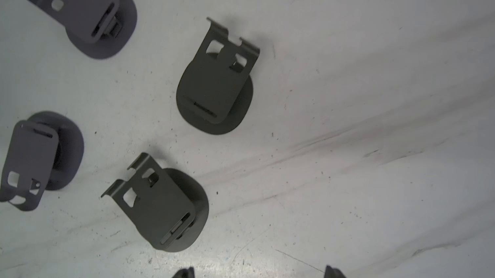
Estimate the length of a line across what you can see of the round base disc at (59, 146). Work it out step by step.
True size ≈ 7.9 cm
Endpoints: (51, 111), (69, 182)
Size in the image = √((69 − 51)² + (182 − 111)²) = 73 px
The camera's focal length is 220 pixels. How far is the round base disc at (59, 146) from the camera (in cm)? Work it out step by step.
Distance = focal length × true size / size in the image = 220 × 7.9 / 73 = 23.8 cm
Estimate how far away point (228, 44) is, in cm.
22.4
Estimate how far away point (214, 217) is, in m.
0.244
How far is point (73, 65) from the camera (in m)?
0.255
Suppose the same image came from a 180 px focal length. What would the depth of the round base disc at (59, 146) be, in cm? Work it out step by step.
Distance = focal length × true size / size in the image = 180 × 7.9 / 73 = 19.5 cm
